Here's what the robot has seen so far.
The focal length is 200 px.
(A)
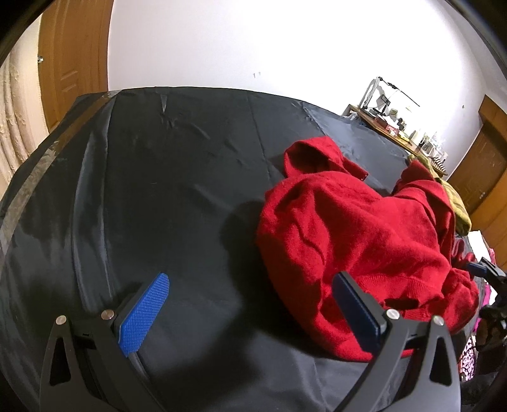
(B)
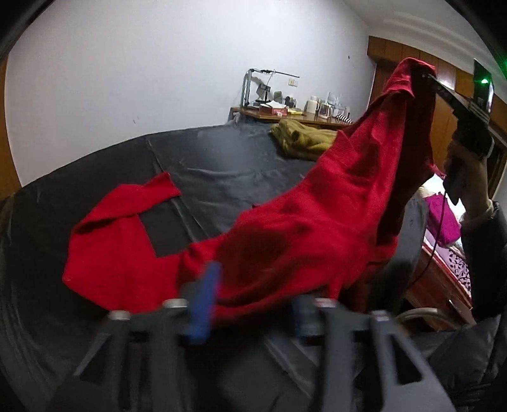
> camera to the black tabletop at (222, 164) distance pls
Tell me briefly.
About 46cm from the camera.
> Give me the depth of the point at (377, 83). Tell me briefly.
The point at (377, 83) sits about 268cm away.
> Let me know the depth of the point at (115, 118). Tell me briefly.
117cm or so.
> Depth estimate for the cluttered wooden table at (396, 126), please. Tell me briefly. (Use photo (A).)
Its depth is about 135cm.
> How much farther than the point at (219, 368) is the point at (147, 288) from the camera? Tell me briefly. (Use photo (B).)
Close to 5cm.
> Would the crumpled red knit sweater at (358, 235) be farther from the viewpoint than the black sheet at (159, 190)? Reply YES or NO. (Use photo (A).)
NO.
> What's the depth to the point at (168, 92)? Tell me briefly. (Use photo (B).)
I'd say 132cm.
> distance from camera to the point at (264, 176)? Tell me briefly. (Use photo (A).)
24cm, roughly.
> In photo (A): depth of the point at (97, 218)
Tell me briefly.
15cm from the camera.
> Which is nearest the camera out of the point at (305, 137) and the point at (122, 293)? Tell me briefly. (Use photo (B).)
That's the point at (122, 293).
